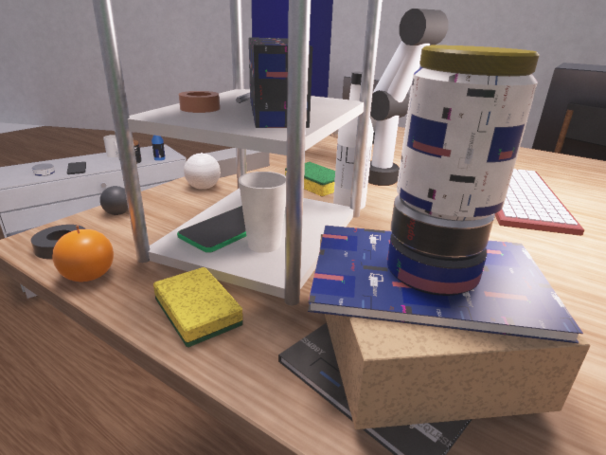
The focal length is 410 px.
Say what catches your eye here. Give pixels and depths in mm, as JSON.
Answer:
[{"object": "cup", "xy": [263, 209], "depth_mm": 535}, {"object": "keyboard", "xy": [535, 207], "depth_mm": 745}, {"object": "ball", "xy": [202, 171], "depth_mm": 771}, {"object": "box", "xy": [272, 81], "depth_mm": 444}]

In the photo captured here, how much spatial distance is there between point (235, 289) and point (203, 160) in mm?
343

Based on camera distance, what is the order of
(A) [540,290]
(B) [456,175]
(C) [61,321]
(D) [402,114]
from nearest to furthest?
(B) [456,175] < (A) [540,290] < (D) [402,114] < (C) [61,321]

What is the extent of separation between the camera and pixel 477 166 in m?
0.303

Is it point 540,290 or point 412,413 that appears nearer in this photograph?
point 412,413

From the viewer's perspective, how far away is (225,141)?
1.462 feet

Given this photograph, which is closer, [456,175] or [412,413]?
[456,175]

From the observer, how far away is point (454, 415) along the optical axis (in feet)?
1.122

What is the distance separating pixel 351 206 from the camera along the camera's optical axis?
713mm

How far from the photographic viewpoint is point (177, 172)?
6.975ft

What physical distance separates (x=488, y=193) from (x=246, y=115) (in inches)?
12.59

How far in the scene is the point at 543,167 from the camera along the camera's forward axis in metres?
1.015

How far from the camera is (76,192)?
1871 millimetres

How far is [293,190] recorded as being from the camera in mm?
427

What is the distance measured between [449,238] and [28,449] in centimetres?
144.7

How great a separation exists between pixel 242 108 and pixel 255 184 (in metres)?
0.104

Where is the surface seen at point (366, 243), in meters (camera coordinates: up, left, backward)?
(-0.017, -0.068, -0.437)

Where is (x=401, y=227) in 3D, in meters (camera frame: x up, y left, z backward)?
(0.000, -0.084, -0.355)
